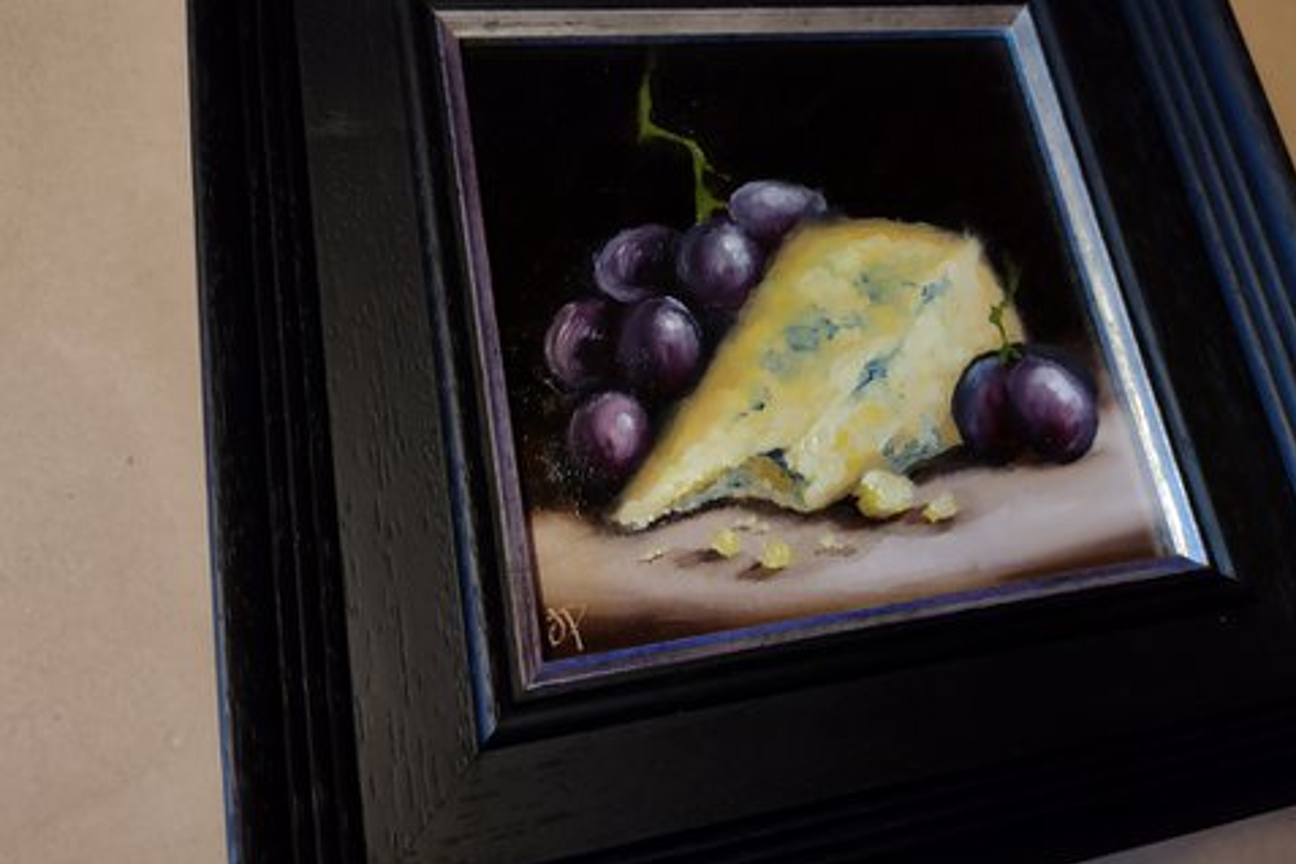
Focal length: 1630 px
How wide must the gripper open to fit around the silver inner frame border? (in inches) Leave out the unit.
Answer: 6.5
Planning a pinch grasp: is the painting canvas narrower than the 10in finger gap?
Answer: Yes
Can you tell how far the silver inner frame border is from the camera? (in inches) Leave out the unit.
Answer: 15.3
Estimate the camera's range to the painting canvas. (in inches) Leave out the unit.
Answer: 14.0
